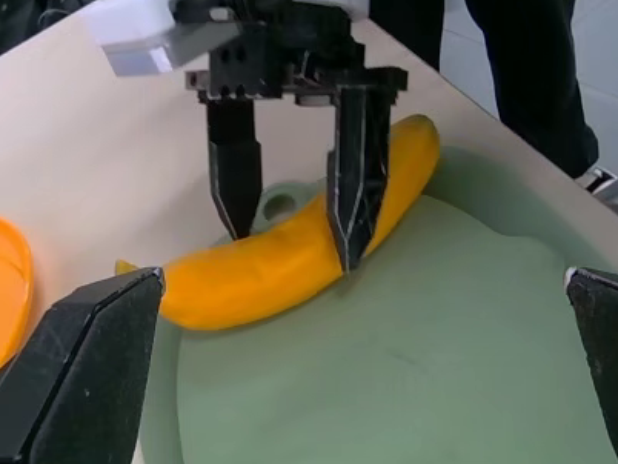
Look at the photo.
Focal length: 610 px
I'd like the distance from the camera to the surface at (483,446).
A) 0.029 meters B) 0.107 meters C) 0.205 meters D) 0.056 meters
C) 0.205 meters
What distance separates the surface at (357,361) from the surface at (389,432)?
A) 0.019 meters B) 0.011 meters C) 0.033 meters D) 0.058 meters
C) 0.033 meters
From the camera, how far is the surface at (369,340)?
A) 0.248 meters B) 0.100 meters C) 0.063 meters D) 0.157 meters
A) 0.248 meters
